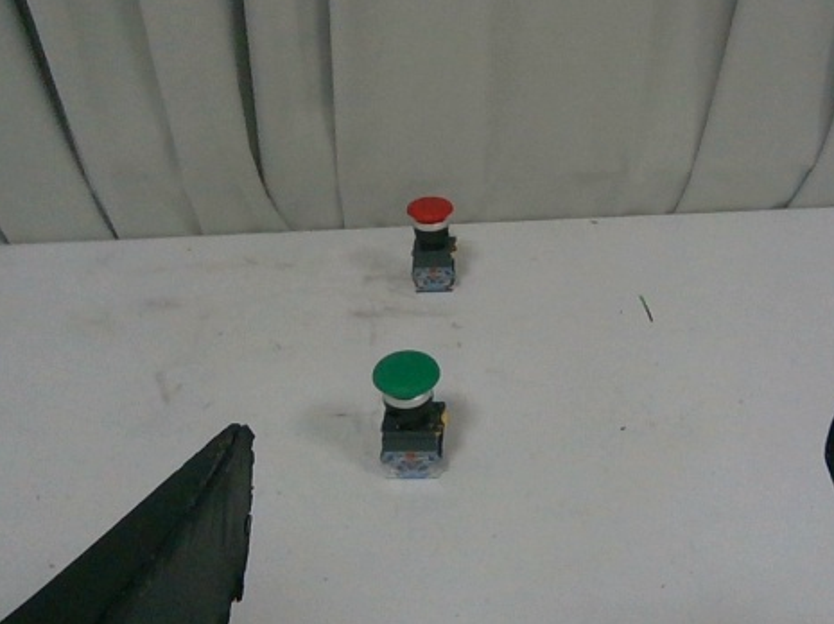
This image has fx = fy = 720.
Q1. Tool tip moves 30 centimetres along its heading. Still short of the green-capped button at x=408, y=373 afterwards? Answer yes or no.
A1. No

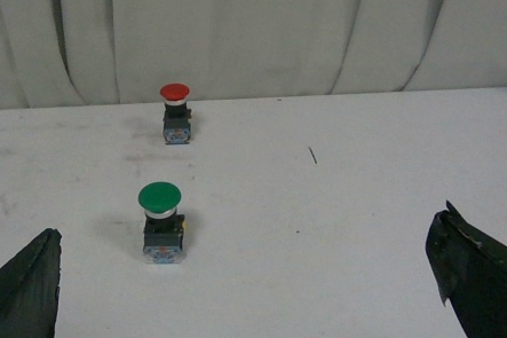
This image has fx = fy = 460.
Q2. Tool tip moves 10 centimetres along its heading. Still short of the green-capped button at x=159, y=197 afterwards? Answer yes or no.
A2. Yes

